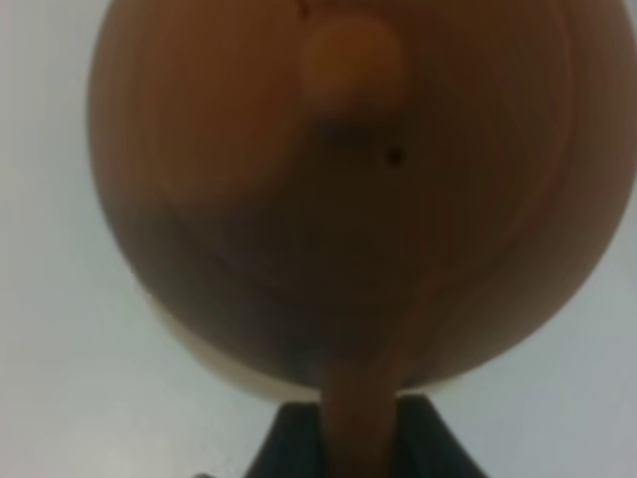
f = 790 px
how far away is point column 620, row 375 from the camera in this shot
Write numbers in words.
twenty-one centimetres
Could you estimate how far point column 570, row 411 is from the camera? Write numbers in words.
twenty-one centimetres
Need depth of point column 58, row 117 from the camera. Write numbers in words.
twenty centimetres
